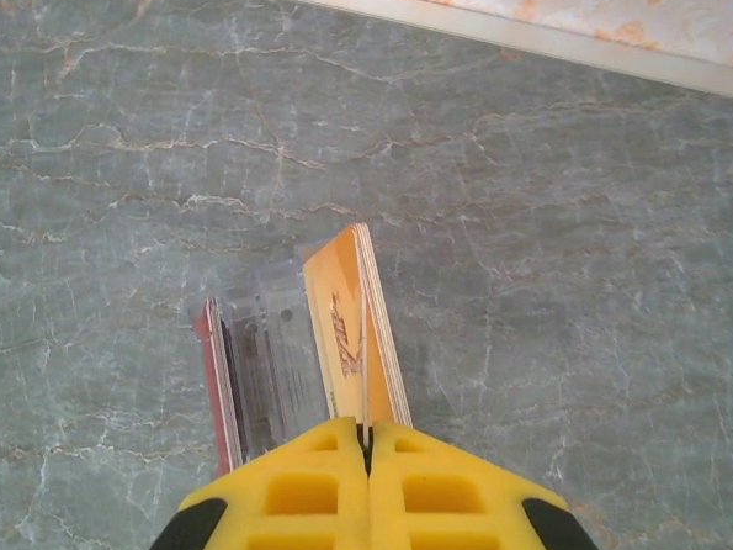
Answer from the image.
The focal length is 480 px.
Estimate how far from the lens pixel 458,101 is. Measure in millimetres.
303 millimetres.
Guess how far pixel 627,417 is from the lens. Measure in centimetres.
26.3 centimetres.
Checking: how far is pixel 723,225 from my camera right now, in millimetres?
278 millimetres.
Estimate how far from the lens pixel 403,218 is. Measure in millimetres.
292 millimetres.
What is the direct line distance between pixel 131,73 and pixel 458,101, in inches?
8.7 inches.
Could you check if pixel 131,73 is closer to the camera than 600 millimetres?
Yep.
